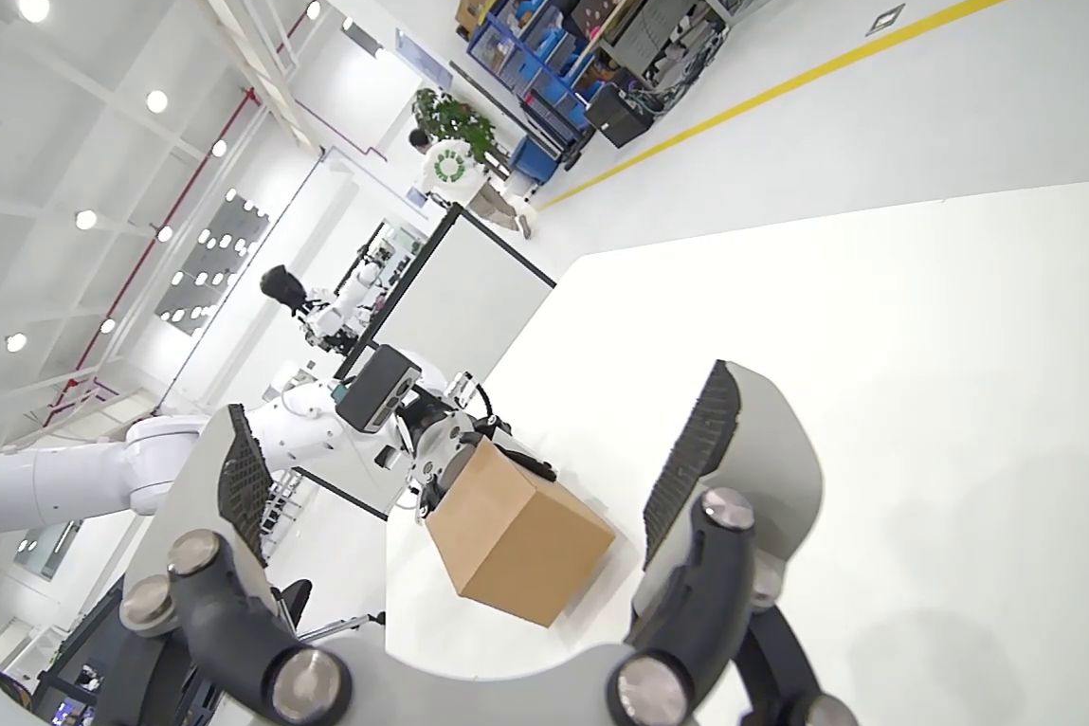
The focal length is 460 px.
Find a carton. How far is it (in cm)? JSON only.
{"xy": [517, 549], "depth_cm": 27.7}
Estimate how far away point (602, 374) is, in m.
0.503
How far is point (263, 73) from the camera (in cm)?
438.1
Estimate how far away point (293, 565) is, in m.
4.403
